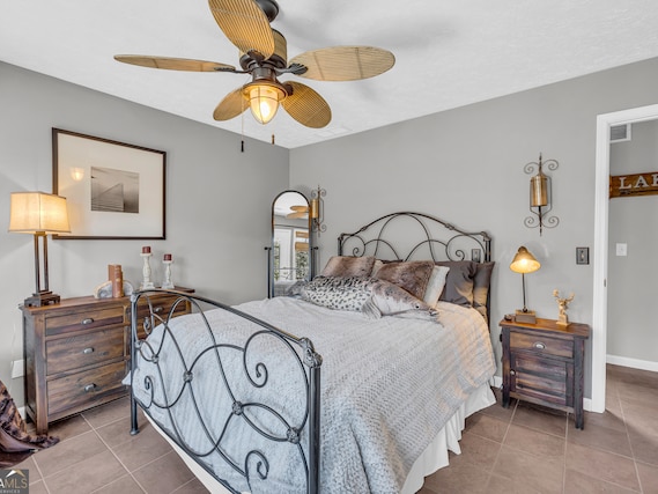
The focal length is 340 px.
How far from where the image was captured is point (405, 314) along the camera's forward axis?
2.40 m

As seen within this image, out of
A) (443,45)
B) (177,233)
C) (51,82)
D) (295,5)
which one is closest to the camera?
(295,5)

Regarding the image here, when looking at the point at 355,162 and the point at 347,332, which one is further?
the point at 355,162

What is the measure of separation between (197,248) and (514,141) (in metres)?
3.14

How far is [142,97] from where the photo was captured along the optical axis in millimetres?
2906

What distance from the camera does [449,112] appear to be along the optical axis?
320cm

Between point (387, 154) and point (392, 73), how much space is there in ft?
3.84

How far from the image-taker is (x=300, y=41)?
82.1 inches

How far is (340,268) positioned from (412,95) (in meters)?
1.66

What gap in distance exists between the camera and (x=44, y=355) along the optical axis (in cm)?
221

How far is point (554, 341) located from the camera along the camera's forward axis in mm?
2407

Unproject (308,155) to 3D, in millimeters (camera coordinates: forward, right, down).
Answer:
(4318, -269, -1168)

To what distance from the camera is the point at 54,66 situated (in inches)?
93.8

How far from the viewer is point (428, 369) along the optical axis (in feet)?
5.82

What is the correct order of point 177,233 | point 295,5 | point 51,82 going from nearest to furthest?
point 295,5 < point 51,82 < point 177,233

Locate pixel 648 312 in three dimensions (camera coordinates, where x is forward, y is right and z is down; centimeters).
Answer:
(336, 314, 65)

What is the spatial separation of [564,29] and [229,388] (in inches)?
105

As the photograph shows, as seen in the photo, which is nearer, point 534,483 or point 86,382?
point 534,483

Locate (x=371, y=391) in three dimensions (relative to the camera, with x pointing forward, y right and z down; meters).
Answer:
(1.34, 0.17, 0.57)

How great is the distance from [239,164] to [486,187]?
2.62m

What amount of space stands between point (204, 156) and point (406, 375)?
303 centimetres

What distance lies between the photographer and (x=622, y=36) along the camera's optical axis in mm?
2076
